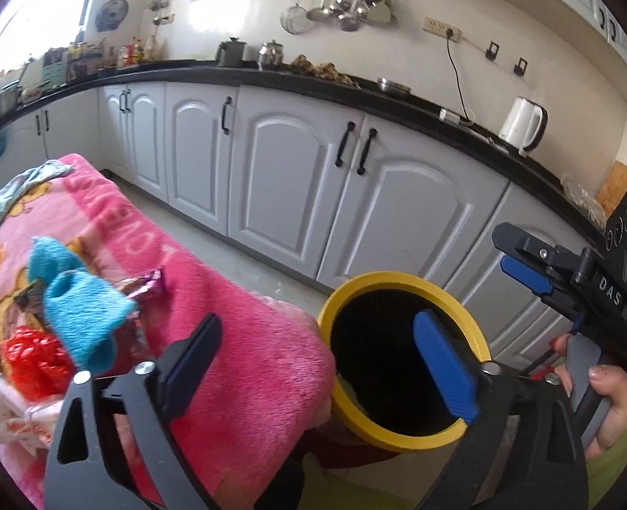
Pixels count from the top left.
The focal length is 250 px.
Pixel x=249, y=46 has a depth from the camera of 99 cm.
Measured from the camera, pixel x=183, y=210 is 105 cm away.
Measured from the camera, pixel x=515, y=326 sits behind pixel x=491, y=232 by 10 cm.
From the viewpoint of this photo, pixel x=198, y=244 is 105 cm away.
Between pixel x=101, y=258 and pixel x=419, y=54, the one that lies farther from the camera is pixel x=419, y=54.
